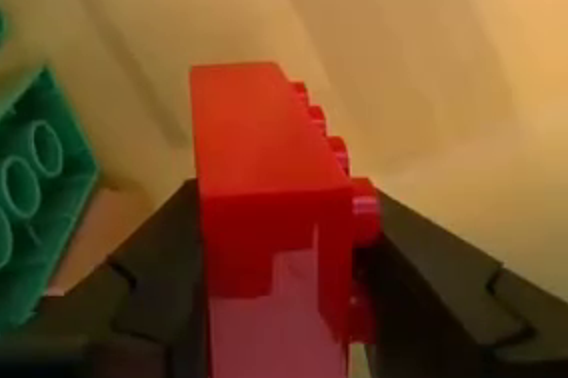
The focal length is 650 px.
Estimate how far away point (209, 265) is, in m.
0.083
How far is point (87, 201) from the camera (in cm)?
15.1
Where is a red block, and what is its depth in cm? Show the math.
Position in the image: (269, 227)
Opposite edges: (203, 234), (377, 221)
Apparent span = √((377 − 203)² + (234 − 221)²) = 174 px
True span ≈ 2.3 cm
Distance from the camera = focal length × true span / apparent span = 650 × 2.3 / 174 = 8.6 cm
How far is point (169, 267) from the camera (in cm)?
7.4
